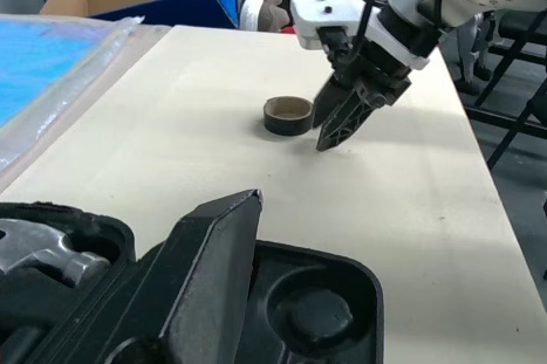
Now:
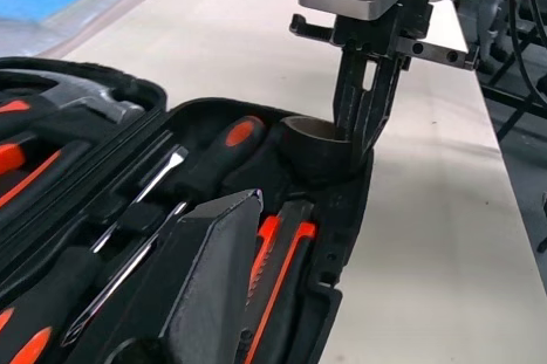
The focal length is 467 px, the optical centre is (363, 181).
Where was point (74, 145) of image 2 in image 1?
[20, 336]
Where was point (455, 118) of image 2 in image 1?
[464, 207]
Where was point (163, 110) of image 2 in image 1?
[131, 257]
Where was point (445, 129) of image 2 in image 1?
[456, 224]
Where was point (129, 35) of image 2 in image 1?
[93, 137]
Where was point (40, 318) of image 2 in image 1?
out of view
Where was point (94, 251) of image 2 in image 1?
out of view
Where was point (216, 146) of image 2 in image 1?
hidden
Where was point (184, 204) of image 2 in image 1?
out of view
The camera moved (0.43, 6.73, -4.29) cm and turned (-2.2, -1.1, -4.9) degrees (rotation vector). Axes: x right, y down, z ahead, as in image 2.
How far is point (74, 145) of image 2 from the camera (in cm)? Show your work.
Match in image 1: (20, 336)
Lens distortion: small
Corrected for the turn = (20, 336) rotated by (2.2, 1.1, 4.9) degrees = (26, 286)
Parallax in y = 286 - 145 = 141 px
Pixels from centre = 286 - 181 = 105 px
Depth = (focal length × move down - pixels from centre × move ahead) / parallax = (467 × 6.73 - 105 × (-4.29)) / 141 = (3142.91 - (-450.45)) / 141 = 3593.36 / 141 = 25.5 cm
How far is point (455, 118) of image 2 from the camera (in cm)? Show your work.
Match in image 1: (464, 207)
Lens distortion: small
Corrected for the turn = (464, 207) rotated by (2.2, 1.1, 4.9) degrees = (471, 198)
Parallax in y = 198 - 118 = 80 px
Pixels from centre = 198 - 181 = 17 px
Depth = (focal length × move down - pixels from centre × move ahead) / parallax = (467 × 6.73 - 17 × (-4.29)) / 80 = (3142.91 - (-72.93)) / 80 = 3215.84 / 80 = 40.2 cm
